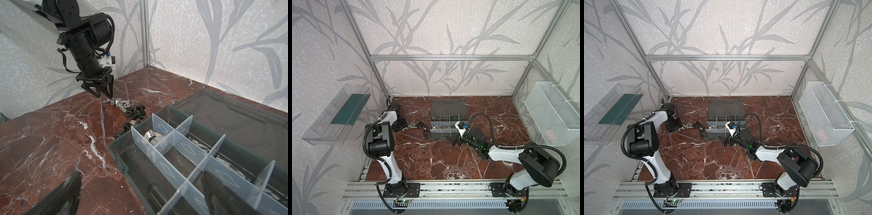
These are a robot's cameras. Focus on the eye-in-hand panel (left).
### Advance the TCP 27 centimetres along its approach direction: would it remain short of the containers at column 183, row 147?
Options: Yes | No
No

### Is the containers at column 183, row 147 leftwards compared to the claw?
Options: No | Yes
No

